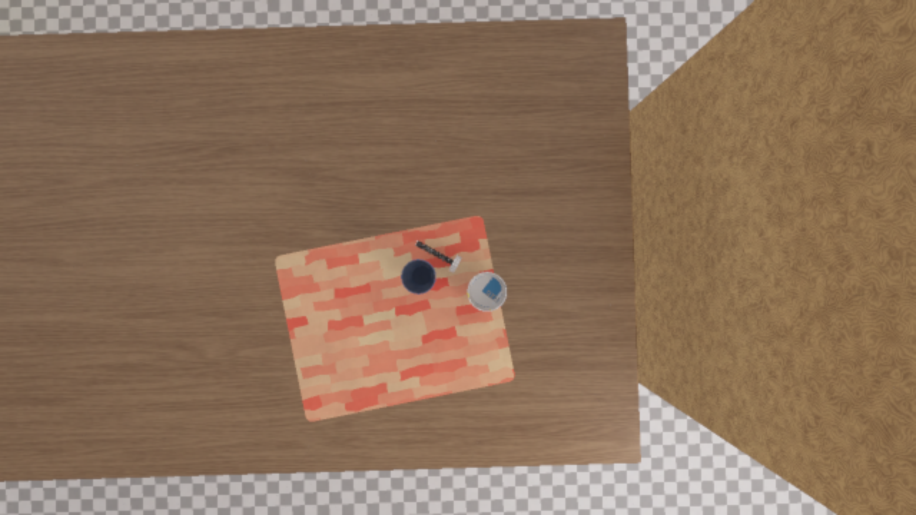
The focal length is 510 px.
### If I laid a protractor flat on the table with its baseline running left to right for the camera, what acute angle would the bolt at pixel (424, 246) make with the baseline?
28°

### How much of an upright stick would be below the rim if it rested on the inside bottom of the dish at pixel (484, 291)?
2.1cm

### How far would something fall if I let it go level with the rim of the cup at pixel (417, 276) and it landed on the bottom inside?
6.9cm

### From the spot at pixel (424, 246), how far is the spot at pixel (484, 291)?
12.0cm

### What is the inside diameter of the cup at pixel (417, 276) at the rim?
4.8cm

